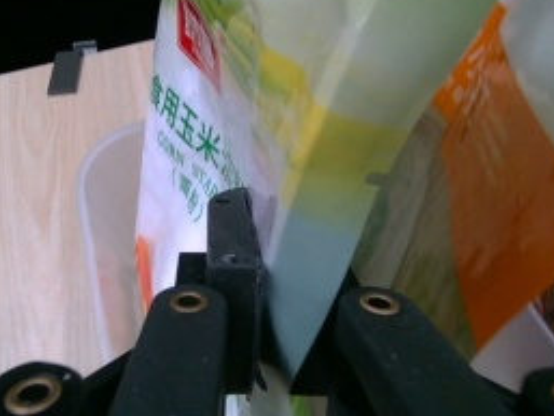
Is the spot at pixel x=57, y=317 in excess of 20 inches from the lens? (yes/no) No.
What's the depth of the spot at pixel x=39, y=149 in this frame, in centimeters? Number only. 29.3
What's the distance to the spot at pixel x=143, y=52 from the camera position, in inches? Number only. 13.5
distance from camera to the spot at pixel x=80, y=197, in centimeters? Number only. 16.9
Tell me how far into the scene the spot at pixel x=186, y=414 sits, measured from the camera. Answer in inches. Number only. 2.0
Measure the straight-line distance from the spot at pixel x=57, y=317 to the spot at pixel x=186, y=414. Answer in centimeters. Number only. 21.9
